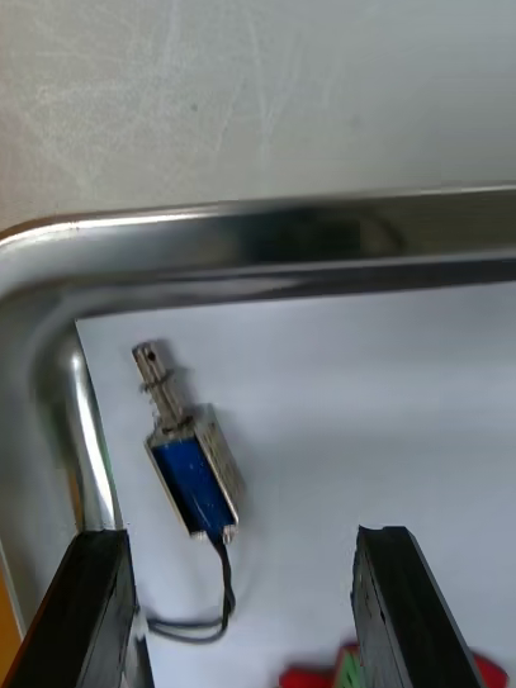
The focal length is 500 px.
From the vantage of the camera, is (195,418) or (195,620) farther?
(195,620)

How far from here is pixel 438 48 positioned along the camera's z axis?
0.105 meters

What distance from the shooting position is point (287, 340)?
0.127m

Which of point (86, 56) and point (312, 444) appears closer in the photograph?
point (86, 56)

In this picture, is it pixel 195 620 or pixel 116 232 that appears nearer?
pixel 116 232

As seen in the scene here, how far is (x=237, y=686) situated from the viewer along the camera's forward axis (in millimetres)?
167

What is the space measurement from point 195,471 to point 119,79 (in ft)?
0.307

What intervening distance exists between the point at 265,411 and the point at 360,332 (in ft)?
0.106

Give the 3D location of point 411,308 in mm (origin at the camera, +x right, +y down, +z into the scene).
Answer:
(38, -9, 125)

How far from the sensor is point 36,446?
12.1cm

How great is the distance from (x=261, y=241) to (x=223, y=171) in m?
0.034

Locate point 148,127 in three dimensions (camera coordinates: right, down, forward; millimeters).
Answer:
(-25, -50, 110)

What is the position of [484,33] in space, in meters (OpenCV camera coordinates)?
(0.050, -0.068, 0.104)

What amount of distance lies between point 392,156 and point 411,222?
34 mm

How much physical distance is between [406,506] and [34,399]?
0.104 m

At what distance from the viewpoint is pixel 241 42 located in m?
0.104

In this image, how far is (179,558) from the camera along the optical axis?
150mm

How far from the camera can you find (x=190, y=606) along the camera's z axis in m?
0.156

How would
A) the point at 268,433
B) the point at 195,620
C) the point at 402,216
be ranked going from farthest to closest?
the point at 195,620, the point at 268,433, the point at 402,216

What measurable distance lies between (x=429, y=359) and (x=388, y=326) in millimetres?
14

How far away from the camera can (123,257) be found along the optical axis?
0.296 ft

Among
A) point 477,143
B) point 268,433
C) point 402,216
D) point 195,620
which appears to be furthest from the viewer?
point 195,620

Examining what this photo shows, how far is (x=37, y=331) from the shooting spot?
0.113m
